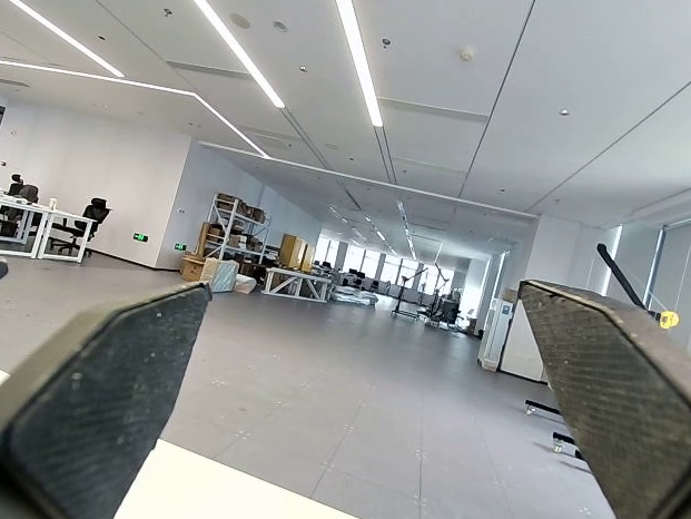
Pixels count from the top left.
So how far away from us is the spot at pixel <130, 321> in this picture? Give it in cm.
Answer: approx. 6.8 cm
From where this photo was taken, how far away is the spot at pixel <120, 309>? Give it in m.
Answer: approx. 0.067 m
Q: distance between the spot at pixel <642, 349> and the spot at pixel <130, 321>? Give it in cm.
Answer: approx. 9.6 cm
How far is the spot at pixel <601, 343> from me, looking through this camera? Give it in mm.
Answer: approx. 66 mm
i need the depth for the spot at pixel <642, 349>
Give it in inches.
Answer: approx. 2.3 in
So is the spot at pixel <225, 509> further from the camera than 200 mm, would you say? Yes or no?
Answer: yes
